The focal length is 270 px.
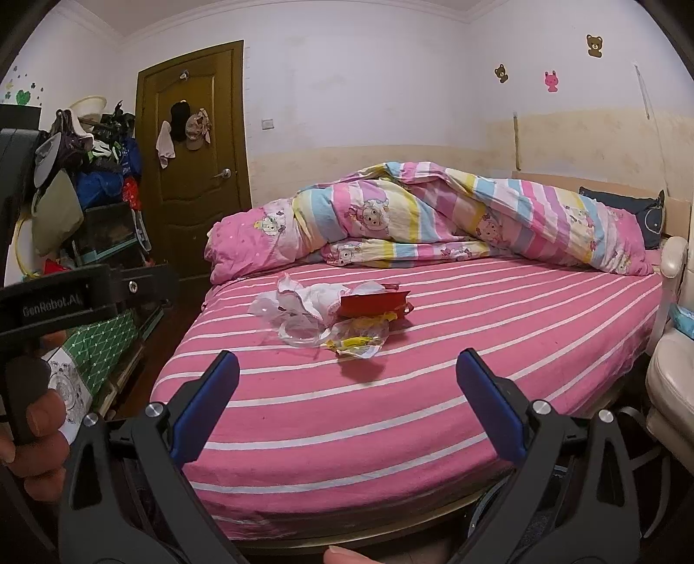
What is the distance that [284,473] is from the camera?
259mm

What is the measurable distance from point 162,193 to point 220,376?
6.949 ft

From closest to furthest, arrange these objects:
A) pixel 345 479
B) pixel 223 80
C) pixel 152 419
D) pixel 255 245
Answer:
pixel 152 419, pixel 345 479, pixel 255 245, pixel 223 80

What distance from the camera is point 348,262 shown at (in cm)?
83.0

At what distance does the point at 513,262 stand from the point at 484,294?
1.027 feet

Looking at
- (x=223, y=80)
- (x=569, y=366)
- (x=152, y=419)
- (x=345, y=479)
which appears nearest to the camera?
(x=152, y=419)

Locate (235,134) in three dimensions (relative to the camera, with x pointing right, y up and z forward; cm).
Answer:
(-80.0, 102.5, 158.3)

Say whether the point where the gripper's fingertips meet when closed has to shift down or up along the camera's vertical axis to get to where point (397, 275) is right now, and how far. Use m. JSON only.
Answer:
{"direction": "up", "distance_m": 0.047}

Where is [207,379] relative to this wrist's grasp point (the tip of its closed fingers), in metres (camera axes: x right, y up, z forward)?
(-0.057, -0.003, -0.040)

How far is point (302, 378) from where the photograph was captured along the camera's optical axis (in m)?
0.38

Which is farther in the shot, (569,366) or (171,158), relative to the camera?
(171,158)

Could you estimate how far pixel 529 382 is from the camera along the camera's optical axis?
330mm

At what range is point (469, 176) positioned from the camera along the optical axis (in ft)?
2.54

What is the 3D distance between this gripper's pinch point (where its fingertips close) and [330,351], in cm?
32.6

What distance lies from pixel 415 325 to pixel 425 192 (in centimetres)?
51.4

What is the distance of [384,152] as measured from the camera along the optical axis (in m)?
1.87

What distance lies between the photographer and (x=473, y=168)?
2.03m

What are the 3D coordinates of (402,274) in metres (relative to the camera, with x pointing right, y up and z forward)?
(0.156, 0.012, 0.759)

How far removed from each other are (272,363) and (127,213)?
177.0cm

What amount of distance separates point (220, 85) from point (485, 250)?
6.607ft

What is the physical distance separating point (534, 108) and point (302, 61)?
1792mm

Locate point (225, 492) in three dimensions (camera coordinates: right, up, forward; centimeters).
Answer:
(-15.7, -27.3, 23.4)

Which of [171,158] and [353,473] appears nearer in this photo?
[353,473]

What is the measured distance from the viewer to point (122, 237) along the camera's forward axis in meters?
1.28

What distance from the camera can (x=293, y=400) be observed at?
34.0cm

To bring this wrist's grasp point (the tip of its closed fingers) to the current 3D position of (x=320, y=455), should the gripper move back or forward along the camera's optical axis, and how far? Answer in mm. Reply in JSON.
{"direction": "forward", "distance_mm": 149}

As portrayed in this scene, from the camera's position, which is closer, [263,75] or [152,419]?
[152,419]
